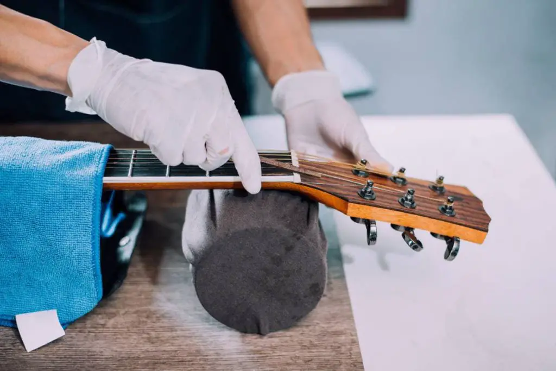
The distance separating the acoustic guitar neck at x=322, y=188 and the white latex glove at x=164, y=110 is roughly 5.6 inches.
The real-world width of the white paper tag is close to 1.3 inches.
The gray cloth pillow is roughly 4.8 inches across.
